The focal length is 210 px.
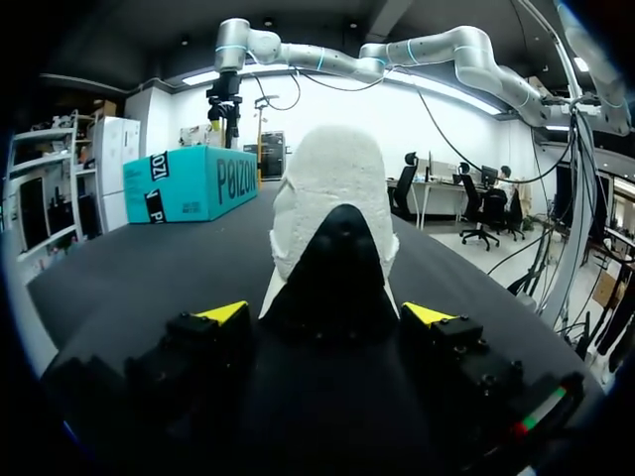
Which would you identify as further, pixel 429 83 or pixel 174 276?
pixel 429 83

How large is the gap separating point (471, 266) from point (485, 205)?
8.903ft

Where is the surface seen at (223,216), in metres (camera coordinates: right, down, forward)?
(-0.219, -0.038, 0.430)

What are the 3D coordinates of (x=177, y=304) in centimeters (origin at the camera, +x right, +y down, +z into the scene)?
(-11.9, 5.9, 13.4)

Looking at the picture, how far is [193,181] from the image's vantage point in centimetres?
35.7

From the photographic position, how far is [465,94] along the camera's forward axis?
7.598ft

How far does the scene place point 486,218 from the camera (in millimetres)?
2106

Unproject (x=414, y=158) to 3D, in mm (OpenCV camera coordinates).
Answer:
(1079, -880, 2166)

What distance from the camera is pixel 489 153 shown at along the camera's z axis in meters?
2.98

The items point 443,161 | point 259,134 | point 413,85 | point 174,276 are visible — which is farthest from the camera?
point 443,161

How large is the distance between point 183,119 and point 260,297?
3.94 m

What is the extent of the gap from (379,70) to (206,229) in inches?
29.48

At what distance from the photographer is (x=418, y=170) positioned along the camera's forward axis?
2986 mm

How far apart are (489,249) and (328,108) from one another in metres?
3.10

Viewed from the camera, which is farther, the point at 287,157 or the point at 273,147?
the point at 287,157

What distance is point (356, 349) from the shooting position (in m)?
0.11

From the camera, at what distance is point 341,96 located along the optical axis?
108.46 inches

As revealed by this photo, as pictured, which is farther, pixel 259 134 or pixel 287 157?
pixel 287 157

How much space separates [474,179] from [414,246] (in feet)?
13.57

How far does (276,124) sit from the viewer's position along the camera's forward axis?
285.9 cm

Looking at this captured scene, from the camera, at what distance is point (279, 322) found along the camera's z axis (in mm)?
121

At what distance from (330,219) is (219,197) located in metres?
0.41

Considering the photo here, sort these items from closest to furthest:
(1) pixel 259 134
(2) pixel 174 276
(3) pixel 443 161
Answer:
(2) pixel 174 276, (1) pixel 259 134, (3) pixel 443 161
